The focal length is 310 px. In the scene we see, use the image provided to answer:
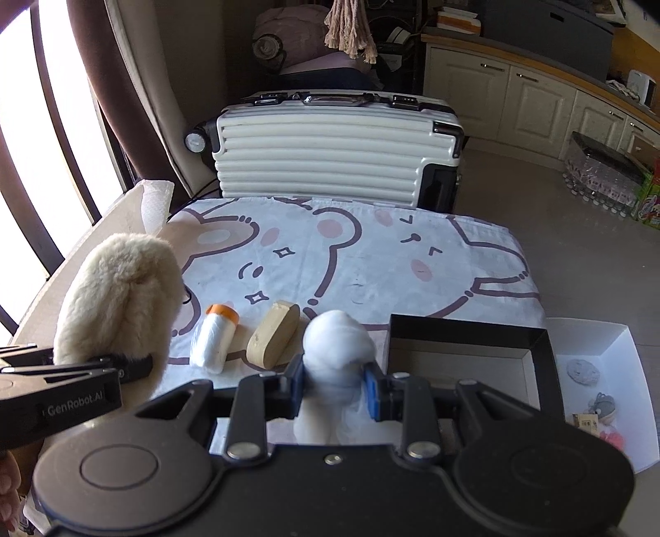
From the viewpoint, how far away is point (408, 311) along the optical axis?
413 mm

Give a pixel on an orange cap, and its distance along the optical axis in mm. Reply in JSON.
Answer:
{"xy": [223, 313], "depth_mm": 372}

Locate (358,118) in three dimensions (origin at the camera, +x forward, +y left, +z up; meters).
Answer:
(0.467, -0.037, 0.285)

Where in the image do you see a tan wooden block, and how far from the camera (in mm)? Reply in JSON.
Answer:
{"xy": [274, 334], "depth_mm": 345}

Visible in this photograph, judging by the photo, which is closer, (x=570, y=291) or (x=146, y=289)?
(x=146, y=289)

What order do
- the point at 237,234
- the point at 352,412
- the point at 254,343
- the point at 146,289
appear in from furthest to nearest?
the point at 237,234, the point at 254,343, the point at 146,289, the point at 352,412

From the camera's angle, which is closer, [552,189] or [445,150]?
[445,150]

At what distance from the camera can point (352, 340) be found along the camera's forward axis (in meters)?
0.121

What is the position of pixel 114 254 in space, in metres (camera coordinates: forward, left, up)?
(0.157, 0.141, 0.021)

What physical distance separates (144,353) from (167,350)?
0.072 ft

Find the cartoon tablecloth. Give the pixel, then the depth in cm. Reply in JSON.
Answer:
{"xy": [371, 264], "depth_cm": 47.5}

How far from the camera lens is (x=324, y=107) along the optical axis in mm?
491

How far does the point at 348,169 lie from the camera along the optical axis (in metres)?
0.545

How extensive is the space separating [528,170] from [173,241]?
1395 mm

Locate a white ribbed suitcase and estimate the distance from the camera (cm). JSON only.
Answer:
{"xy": [330, 153], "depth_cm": 52.2}

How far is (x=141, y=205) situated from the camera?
0.474m

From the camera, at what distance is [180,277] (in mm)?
194

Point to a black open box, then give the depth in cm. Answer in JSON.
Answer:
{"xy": [470, 334], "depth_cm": 33.2}

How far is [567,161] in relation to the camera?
3.385ft

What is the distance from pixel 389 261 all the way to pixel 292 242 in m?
0.166

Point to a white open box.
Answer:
(598, 388)

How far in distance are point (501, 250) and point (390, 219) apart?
215 mm

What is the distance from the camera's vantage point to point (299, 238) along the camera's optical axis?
0.521m
